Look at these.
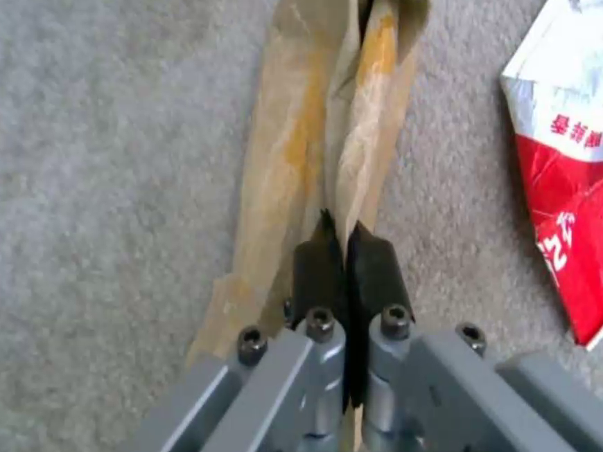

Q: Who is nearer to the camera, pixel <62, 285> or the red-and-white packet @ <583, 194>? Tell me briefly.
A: Pixel <62, 285> is closer.
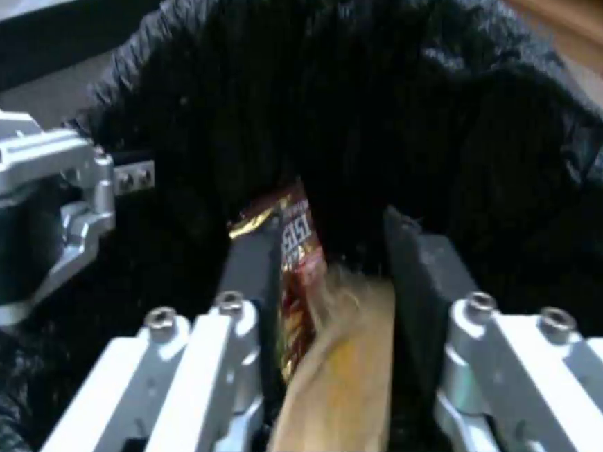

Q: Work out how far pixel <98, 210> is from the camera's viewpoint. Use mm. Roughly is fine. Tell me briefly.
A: About 153 millimeters from the camera.
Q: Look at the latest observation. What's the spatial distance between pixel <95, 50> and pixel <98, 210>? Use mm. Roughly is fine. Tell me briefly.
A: About 498 millimeters apart.
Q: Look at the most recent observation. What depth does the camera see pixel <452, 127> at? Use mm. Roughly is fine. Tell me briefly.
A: That's 193 millimeters.
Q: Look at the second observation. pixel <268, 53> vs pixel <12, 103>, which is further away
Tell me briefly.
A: Pixel <12, 103> is further.
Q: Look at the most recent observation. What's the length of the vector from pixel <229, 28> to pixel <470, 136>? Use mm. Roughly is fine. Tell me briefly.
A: Straight line: 142 millimeters.
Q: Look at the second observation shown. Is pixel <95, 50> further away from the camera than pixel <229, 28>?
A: yes
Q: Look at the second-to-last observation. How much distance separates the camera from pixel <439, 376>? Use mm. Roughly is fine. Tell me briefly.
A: 74 millimeters or so.
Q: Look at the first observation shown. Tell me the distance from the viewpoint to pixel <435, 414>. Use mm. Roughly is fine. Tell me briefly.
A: 76 millimeters, roughly.
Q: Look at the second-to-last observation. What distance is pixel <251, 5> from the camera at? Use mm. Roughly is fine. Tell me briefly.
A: Maybe 159 millimeters.
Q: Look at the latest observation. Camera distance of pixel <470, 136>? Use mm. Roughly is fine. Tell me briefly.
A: Pixel <470, 136> sits about 187 millimeters away.
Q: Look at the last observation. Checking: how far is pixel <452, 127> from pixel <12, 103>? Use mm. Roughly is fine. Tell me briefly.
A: It comes to 624 millimeters.
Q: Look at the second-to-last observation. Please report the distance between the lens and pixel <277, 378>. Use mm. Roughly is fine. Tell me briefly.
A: Depth: 73 millimeters.
